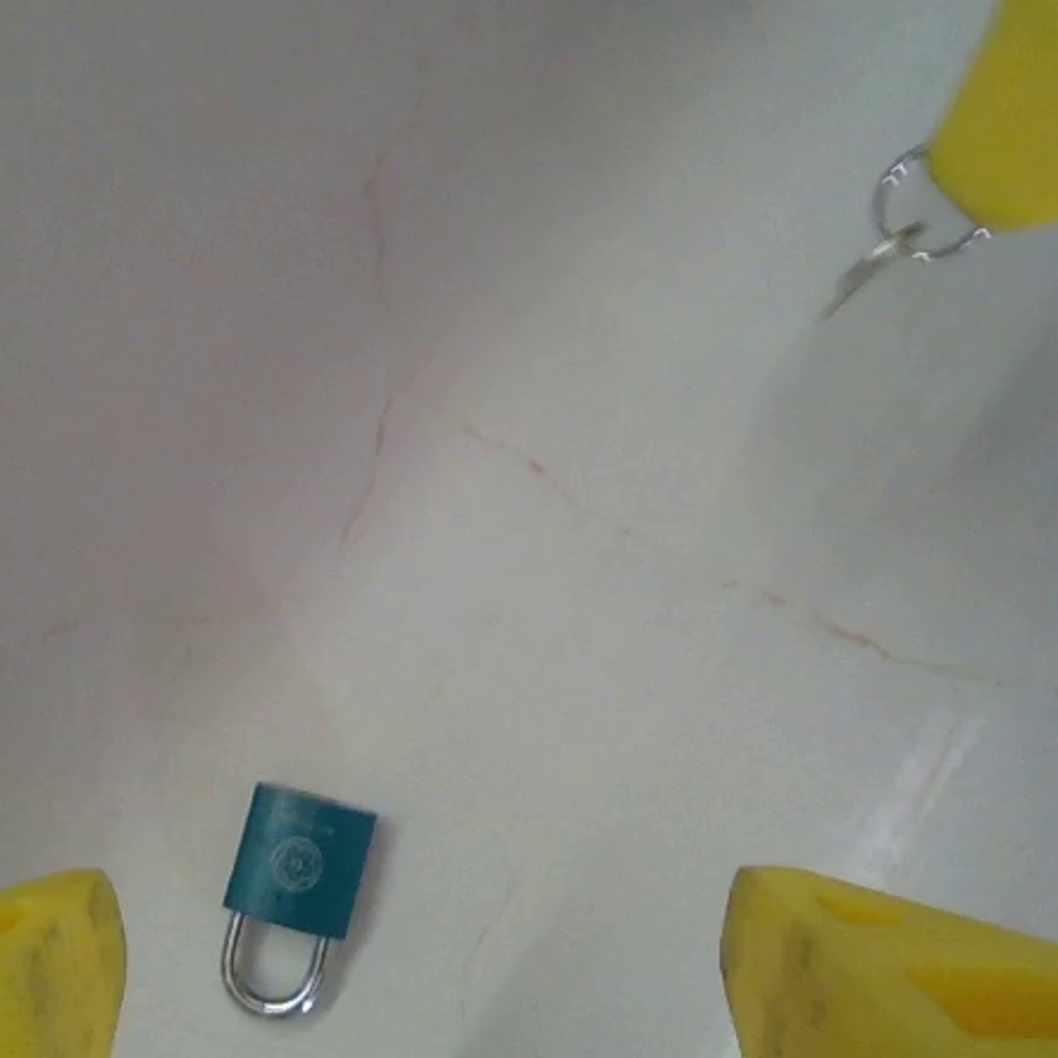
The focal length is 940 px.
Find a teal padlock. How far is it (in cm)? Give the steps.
Position in the image: (301, 856)
Opposite edges: (257, 1015), (319, 797)
Size in pixels = sqrt((319 - 257)^2 + (1015 - 797)^2) = 227 px
Real size: about 4.4 cm
Distance from the camera = focal length * real size / size in pixels = 940 * 4.4 / 227 = 18.2 cm
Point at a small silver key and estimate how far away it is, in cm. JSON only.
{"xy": [894, 249], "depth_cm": 21.3}
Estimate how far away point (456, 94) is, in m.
0.222
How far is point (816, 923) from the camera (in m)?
0.076
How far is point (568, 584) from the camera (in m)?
0.198
